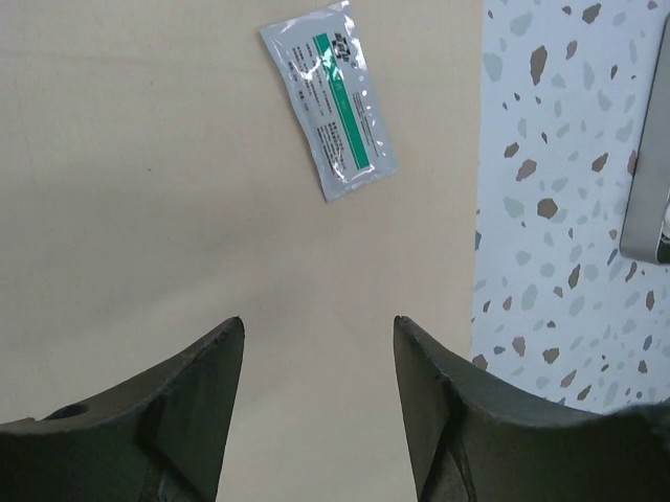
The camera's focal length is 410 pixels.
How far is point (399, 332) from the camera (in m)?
0.135
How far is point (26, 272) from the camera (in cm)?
18.4
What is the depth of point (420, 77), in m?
0.239
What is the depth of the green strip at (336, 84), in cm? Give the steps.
Actual span ≈ 7.4 cm
Opposite edges: (320, 34), (365, 168)
Span in the image = sqrt((365 - 320)^2 + (168 - 34)^2) = 141 px
Depth = focal length * actual span / span in the image = 410 * 7.4 / 141 = 21.5 cm
